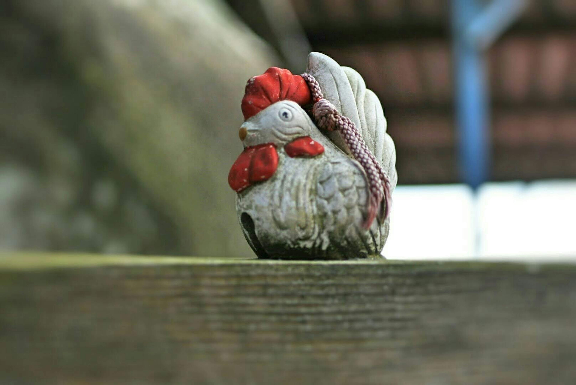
- depth of the knotted rope loop
[mm]
- 231 millimetres.
- Depth estimate for the rooster figurine, please. [mm]
- 227 millimetres.
- The rooster figurine at (314, 165) to the knotted rope loop at (355, 147), how far, in mm?
- 13 millimetres.
